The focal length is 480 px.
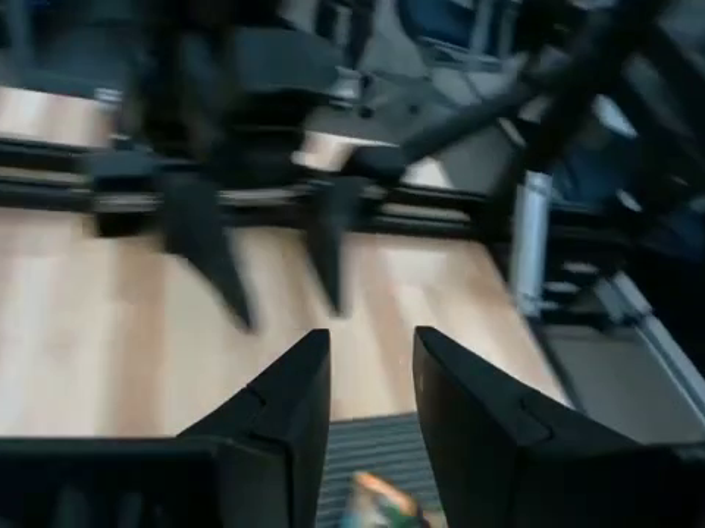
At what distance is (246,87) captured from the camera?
220mm

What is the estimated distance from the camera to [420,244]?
21.50 inches

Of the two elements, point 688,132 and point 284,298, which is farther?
point 688,132

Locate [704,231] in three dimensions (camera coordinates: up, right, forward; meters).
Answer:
(0.128, 1.369, 1.894)

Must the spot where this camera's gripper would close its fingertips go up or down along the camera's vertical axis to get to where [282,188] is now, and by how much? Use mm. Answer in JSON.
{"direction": "up", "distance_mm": 65}

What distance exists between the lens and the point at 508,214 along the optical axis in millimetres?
568

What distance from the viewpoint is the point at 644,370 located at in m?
1.935

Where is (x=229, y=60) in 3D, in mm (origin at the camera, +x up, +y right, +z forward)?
(97, -59, 225)

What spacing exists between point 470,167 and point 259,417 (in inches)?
23.86

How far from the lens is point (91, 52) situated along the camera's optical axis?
172.5cm

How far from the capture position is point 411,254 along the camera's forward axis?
52.8 centimetres

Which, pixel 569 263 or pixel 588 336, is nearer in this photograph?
pixel 569 263

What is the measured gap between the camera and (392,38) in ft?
8.087

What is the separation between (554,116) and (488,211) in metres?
0.135

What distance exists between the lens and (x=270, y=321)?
40.3 cm

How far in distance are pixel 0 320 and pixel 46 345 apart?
0.127ft

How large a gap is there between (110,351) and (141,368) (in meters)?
0.027

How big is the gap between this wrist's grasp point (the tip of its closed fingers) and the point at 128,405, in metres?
0.272

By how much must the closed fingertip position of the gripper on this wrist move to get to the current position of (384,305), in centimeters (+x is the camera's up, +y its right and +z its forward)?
(-2.0, 2.4, 35.1)

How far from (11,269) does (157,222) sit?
19.3 cm

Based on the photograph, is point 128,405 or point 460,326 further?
point 460,326

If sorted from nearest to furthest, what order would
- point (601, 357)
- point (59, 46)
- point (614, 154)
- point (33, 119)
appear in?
1. point (33, 119)
2. point (614, 154)
3. point (59, 46)
4. point (601, 357)

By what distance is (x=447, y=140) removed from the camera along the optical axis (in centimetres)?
48.0

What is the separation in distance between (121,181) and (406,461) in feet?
0.905

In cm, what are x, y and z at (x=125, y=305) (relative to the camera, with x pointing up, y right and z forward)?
(-3.3, -18.0, 36.8)

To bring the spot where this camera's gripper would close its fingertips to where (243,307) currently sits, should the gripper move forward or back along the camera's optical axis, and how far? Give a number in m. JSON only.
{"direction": "forward", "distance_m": 0.131}

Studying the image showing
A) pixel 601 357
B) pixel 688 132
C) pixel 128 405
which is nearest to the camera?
pixel 128 405
